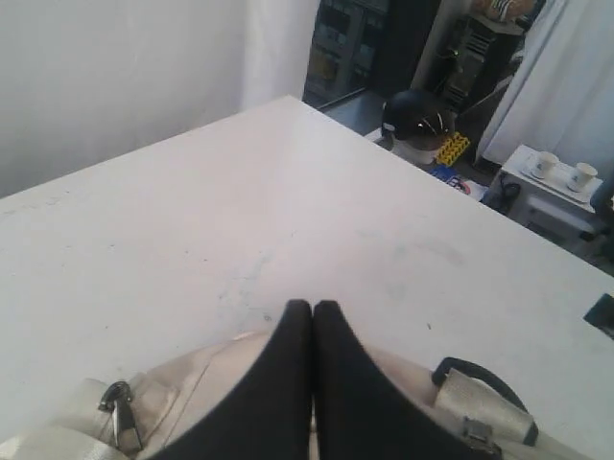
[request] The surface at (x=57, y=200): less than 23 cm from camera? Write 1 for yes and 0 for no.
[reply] 0
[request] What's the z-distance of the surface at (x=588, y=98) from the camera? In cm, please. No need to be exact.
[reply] 193 cm.
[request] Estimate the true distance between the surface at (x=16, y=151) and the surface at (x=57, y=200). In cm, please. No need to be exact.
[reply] 9 cm.
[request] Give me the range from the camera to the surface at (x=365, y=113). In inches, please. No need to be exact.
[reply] 93 in.
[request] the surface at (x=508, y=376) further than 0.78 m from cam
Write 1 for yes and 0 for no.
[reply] 0
